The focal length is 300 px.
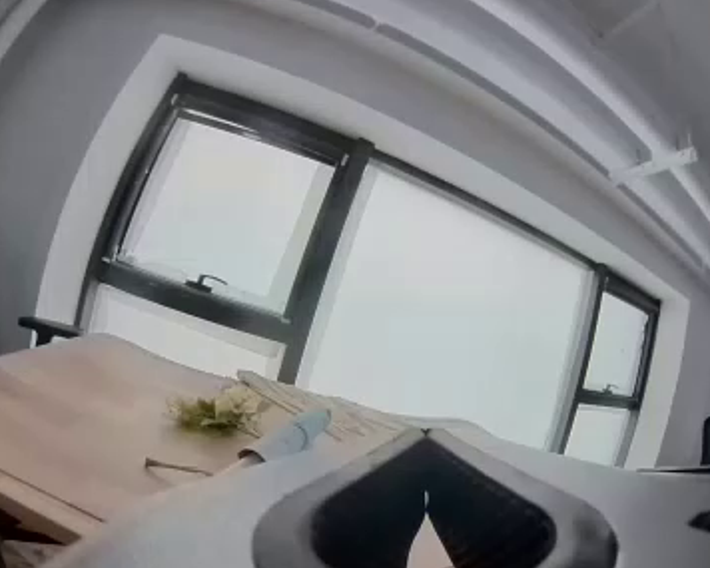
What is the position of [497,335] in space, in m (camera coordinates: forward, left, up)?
(1.501, -0.767, -0.289)

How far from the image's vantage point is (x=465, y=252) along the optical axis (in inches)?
58.18

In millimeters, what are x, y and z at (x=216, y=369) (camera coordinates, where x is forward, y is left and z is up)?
(1241, 592, -357)

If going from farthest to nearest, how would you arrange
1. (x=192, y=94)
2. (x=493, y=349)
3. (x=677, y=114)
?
(x=493, y=349) > (x=192, y=94) > (x=677, y=114)

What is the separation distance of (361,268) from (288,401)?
2.319ft

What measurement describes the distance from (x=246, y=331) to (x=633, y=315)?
264.9cm

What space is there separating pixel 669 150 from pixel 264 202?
173.4cm

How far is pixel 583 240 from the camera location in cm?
137.7

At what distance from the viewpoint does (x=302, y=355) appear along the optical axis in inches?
47.93

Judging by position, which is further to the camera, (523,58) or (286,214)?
(286,214)

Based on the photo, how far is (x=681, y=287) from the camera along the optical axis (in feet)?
4.710

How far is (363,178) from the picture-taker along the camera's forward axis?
54.19 inches

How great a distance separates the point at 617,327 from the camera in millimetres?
1694

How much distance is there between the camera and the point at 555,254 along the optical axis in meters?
1.570

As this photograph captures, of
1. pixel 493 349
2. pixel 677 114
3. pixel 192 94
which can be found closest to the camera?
pixel 677 114

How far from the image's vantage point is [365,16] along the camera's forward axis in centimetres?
89.2

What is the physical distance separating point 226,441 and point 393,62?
135.9cm

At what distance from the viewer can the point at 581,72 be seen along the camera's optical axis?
0.685 m

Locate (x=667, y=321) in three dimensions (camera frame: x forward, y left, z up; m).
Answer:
(1.611, -2.460, -0.321)

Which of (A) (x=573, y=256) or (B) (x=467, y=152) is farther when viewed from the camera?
(A) (x=573, y=256)

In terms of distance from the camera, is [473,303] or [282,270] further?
[473,303]

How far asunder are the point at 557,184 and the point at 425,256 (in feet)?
2.454

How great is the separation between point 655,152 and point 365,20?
4.159 ft
